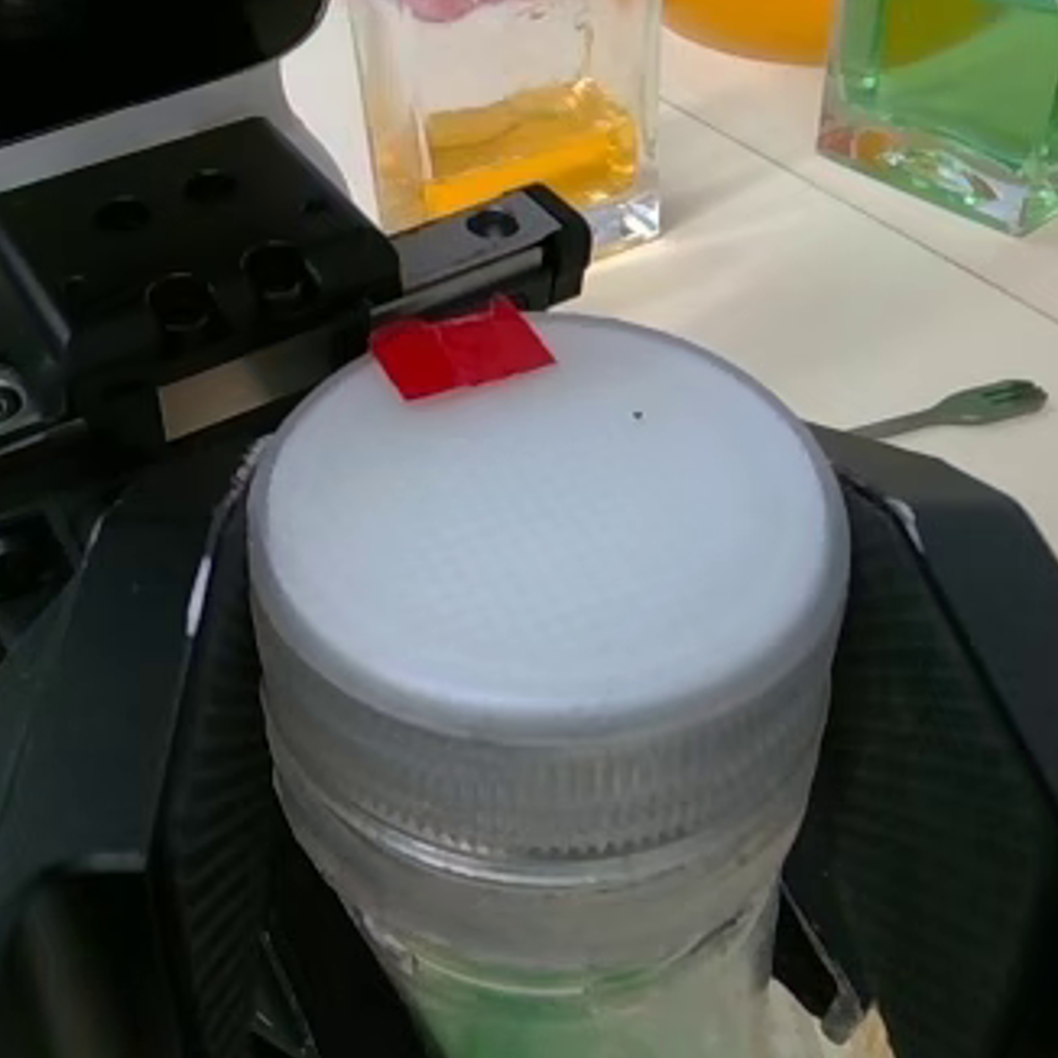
I need to know which is nearer the camera, the cap or the long spoon.

cap

Quick check: how far is the cap from the long spoon? Measure in inches. Number only.

13

